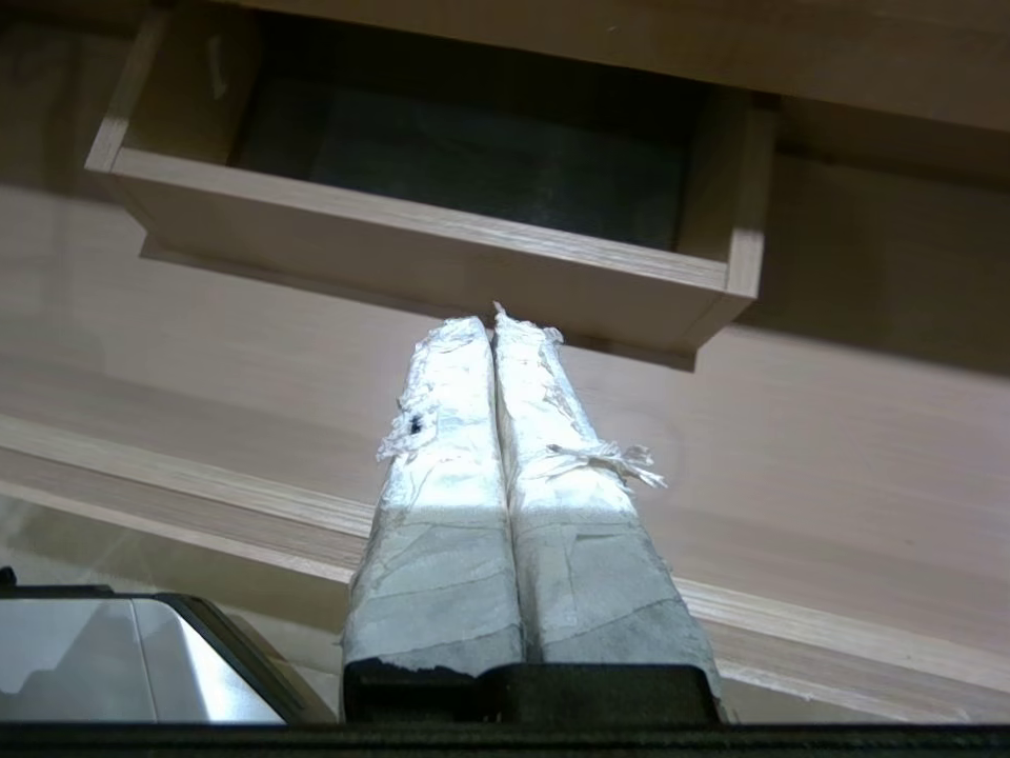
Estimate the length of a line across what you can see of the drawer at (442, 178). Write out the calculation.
Actual span ≈ 41.7 cm
Endpoints: (105, 120), (762, 233)
Span in the image = √((762 - 105)² + (233 - 120)²) = 667 px
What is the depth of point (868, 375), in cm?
48.4
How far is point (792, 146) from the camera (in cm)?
52.2
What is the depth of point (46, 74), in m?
0.569
